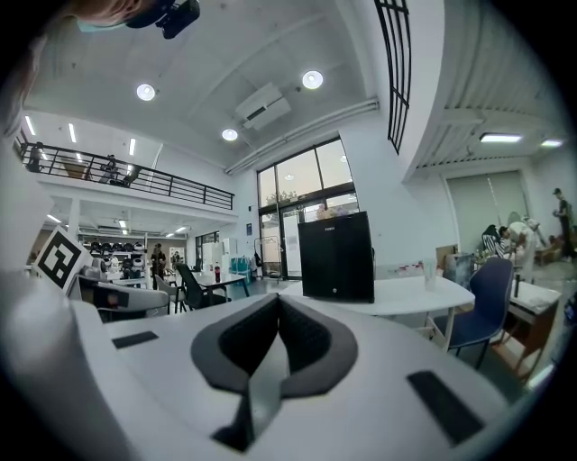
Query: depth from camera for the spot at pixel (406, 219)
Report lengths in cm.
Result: 261 cm.
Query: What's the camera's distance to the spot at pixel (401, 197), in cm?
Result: 269 cm.
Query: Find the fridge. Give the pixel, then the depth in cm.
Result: (336, 257), 71 cm
